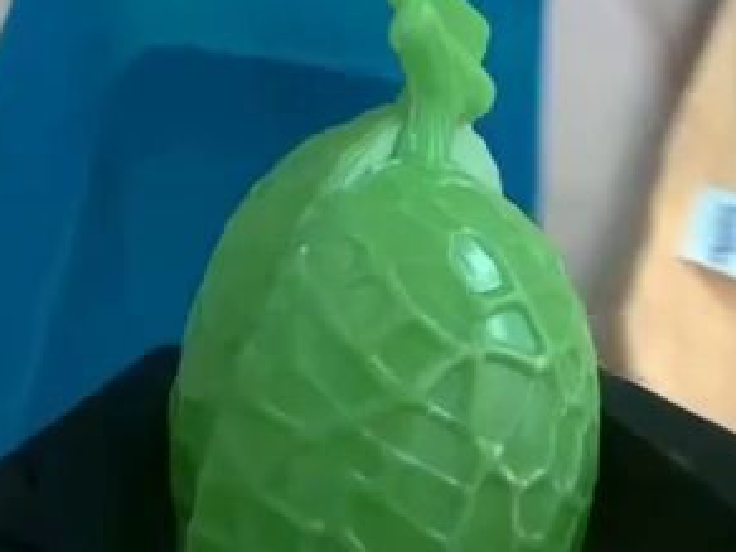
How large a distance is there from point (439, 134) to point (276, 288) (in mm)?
26

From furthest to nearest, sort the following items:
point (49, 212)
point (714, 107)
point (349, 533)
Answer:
point (714, 107), point (49, 212), point (349, 533)

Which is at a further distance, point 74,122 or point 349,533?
point 74,122

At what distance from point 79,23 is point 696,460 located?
200mm

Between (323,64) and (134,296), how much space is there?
9.6cm

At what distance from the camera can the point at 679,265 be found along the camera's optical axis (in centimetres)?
24.2

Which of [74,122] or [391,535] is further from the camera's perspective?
[74,122]

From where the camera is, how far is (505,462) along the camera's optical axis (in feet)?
0.243

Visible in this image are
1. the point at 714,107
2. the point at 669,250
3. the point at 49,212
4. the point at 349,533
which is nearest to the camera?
the point at 349,533

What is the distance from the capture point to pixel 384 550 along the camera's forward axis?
72 mm

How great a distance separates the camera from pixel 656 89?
27.7 cm

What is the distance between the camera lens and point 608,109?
0.272m

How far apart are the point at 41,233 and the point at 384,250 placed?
6.53 inches

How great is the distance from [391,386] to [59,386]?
16.8cm

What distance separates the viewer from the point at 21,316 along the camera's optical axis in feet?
0.688

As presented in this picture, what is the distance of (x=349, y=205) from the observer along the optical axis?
8.0cm

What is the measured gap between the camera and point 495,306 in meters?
0.077

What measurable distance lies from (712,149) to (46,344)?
0.204 meters

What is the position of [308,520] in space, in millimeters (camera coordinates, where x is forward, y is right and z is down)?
(72, -5, 21)

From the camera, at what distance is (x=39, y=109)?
0.663ft

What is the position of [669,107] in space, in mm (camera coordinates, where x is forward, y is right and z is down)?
(275, 98, -56)

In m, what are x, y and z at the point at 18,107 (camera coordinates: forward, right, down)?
(0.189, -0.084, -0.040)
